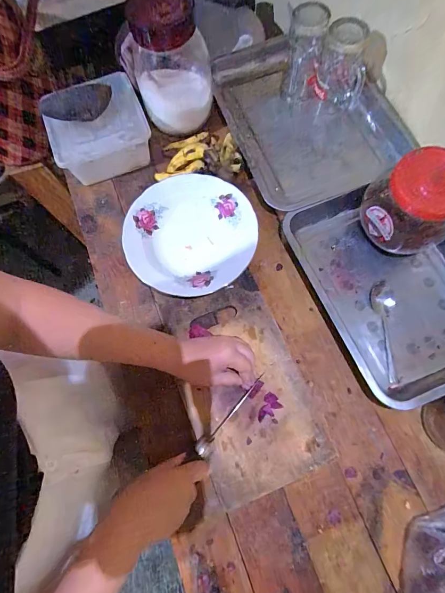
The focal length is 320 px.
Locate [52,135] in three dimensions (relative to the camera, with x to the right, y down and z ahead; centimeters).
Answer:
(-28.1, -26.6, 53.1)

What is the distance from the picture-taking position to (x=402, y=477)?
1.479 feet

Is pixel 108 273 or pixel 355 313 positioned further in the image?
pixel 108 273

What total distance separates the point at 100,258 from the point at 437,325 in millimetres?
567

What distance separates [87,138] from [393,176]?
48.8cm

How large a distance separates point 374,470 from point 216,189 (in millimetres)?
499

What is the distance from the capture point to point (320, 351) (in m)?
0.514

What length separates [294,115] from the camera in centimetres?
66.9

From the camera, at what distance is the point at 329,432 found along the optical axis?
18.43 inches

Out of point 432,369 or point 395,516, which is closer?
point 395,516

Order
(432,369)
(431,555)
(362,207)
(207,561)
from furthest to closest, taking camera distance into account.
1. (362,207)
2. (432,369)
3. (207,561)
4. (431,555)

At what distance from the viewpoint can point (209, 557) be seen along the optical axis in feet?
1.412

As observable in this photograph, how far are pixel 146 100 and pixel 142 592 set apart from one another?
137.0cm

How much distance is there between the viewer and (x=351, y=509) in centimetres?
44.4

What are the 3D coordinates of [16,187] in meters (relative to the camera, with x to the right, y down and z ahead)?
(-0.771, -0.407, 1.193)

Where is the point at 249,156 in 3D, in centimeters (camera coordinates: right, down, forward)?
(4.7, -24.3, 56.3)

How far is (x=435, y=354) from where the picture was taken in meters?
0.491

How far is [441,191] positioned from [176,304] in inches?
16.19

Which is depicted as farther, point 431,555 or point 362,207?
point 362,207

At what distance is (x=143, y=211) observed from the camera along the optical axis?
55.0cm

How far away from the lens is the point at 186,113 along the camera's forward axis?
23.09 inches

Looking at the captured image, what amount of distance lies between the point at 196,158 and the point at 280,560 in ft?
2.070

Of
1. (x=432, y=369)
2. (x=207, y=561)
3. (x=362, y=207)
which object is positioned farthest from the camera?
(x=362, y=207)
